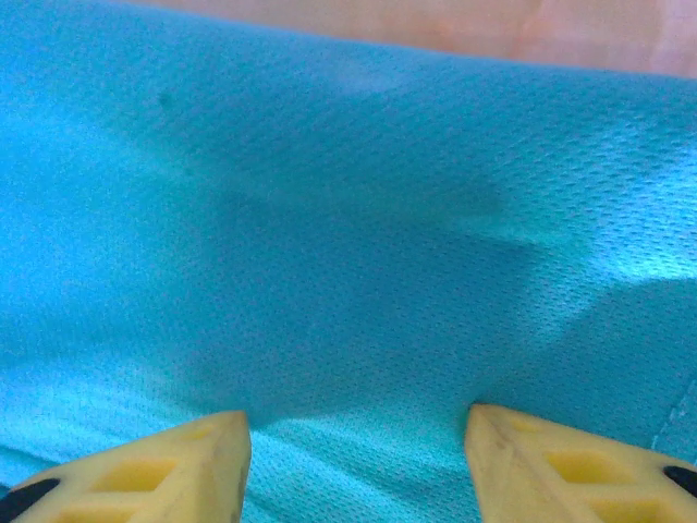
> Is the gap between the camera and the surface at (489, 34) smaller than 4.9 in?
Yep
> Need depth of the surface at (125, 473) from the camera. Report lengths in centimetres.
Approx. 7.1 cm
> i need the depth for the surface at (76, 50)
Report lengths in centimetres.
Approx. 8.1 cm
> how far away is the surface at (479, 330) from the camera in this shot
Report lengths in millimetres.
Approx. 84 mm
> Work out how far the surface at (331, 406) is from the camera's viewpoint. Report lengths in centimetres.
Approx. 9.4 cm
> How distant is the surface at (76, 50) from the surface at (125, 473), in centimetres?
Approx. 7.9 cm
